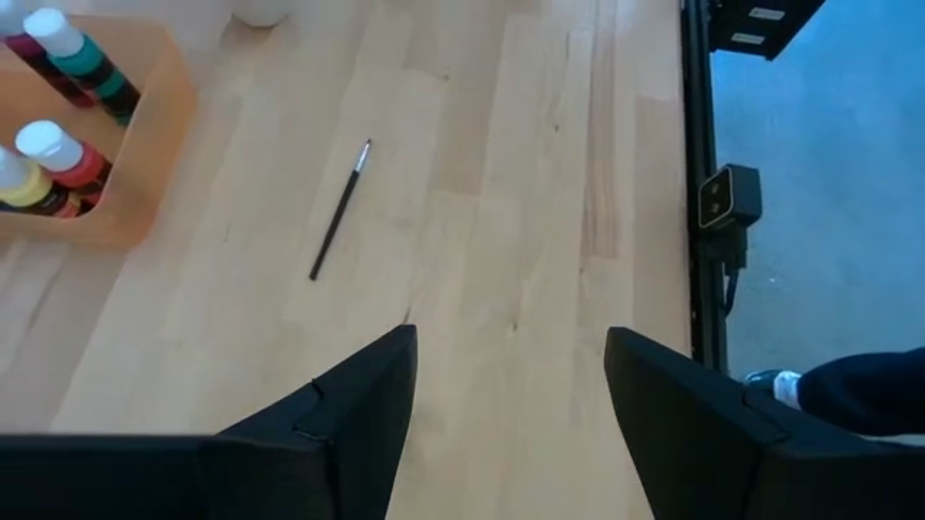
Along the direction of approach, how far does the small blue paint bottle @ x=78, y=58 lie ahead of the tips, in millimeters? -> 295
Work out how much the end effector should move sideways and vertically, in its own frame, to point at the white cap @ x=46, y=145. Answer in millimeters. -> 287 to the left, then 25 up
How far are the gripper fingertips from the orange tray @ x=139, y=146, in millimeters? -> 383
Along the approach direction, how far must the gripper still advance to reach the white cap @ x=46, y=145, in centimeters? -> 21.5
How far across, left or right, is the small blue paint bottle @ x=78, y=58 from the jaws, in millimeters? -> 313 to the left
